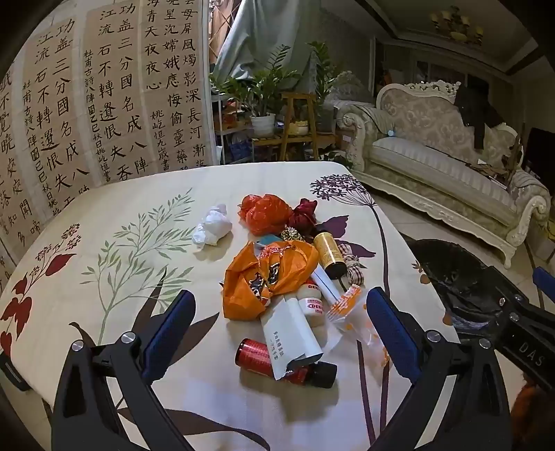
depth of the orange plastic bag at (267, 277) - 171 mm
depth of the spot at (195, 274) - 217 mm
depth of the crumpled white tissue at (213, 226) - 240 mm
depth of the spot at (251, 186) - 381 mm
depth of the floral tablecloth at (130, 315) - 168 mm
depth of the dark red wad at (305, 212) - 257 mm
nearer of the checked ribbon at (351, 264) and the red-orange bag at (264, 212) - the checked ribbon
viewer distance to the gold bottle at (329, 253) - 212 mm
